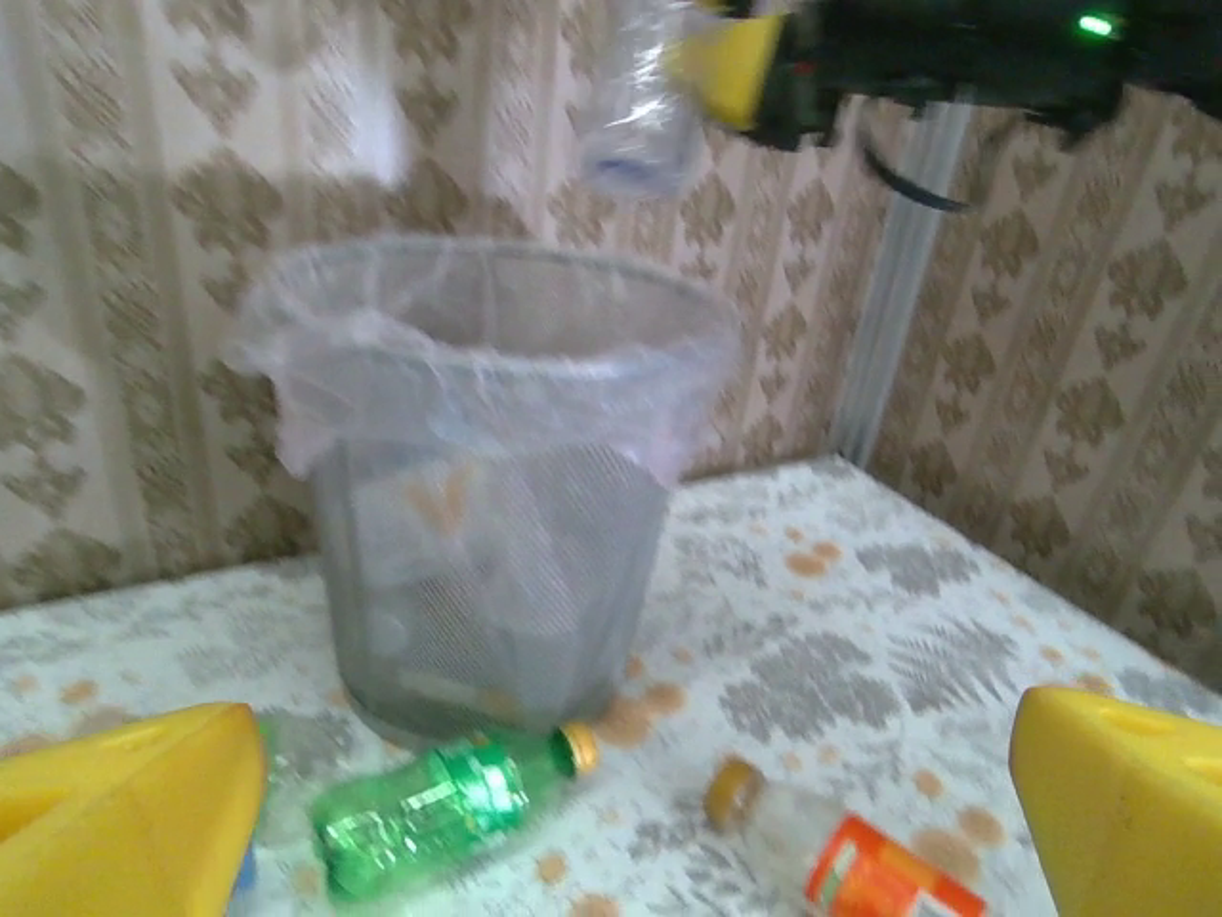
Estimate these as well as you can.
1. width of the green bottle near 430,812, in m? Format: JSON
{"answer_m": 0.057}
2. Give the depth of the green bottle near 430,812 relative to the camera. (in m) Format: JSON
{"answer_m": 0.384}
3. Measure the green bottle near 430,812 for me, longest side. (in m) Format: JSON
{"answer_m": 0.157}
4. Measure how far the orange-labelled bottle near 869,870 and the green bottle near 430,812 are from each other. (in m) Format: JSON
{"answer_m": 0.221}
